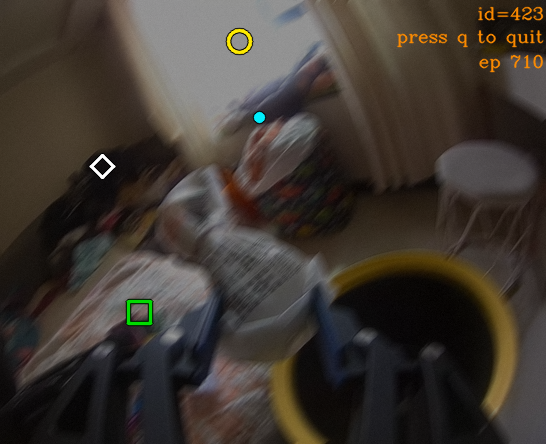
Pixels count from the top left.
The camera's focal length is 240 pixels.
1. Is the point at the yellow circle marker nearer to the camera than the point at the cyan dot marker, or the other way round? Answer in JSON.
{"value": "point at the cyan dot marker"}
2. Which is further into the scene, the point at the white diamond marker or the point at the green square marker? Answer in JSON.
{"value": "point at the white diamond marker"}
